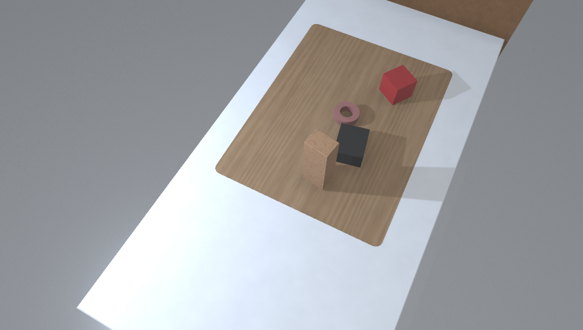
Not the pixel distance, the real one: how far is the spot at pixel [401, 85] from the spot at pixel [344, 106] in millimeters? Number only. 138
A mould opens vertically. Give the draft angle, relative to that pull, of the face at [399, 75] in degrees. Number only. 90
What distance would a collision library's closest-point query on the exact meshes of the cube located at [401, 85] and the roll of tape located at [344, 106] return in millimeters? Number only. 86
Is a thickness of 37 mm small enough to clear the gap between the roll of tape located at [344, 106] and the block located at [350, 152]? No.
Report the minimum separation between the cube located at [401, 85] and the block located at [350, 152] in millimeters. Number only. 120
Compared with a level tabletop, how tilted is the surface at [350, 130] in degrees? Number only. 0
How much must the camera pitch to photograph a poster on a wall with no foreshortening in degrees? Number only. 61
